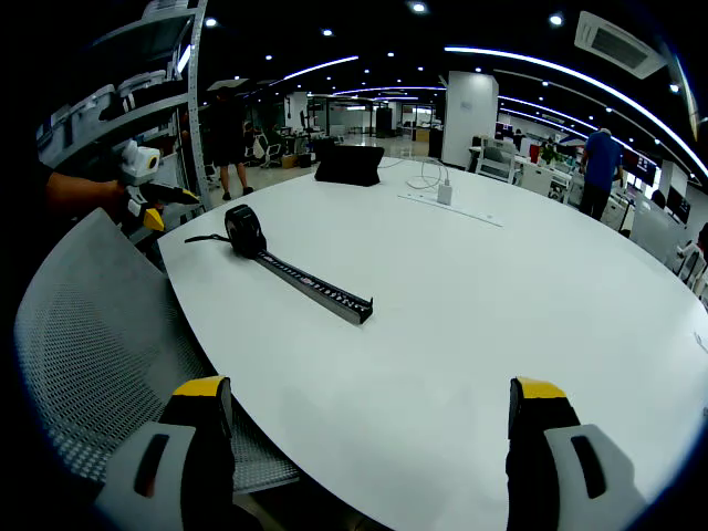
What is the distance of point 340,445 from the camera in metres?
0.16

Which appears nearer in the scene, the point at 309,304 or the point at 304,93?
the point at 309,304

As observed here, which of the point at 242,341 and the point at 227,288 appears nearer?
the point at 242,341

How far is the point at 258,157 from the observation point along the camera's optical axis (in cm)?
441.7

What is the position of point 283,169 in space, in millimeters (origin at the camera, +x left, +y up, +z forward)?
(1621, 2093, 4315)

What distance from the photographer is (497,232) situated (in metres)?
0.47

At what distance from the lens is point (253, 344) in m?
0.24

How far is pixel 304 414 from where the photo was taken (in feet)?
0.59

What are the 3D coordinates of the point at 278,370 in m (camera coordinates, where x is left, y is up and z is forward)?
(0.087, -0.101, 0.216)

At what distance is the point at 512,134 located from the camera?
4343 mm

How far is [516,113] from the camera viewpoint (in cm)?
431.0

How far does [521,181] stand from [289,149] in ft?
15.23

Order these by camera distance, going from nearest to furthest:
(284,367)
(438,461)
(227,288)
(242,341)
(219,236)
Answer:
(438,461), (284,367), (242,341), (227,288), (219,236)

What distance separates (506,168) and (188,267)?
325.9cm

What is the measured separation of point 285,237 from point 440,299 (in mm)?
311

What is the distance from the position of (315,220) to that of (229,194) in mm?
3466

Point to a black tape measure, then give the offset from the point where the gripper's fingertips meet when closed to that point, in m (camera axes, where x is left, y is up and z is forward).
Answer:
[246,231], offset (0.200, 0.129, 0.232)

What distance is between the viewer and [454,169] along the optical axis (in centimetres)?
101.6
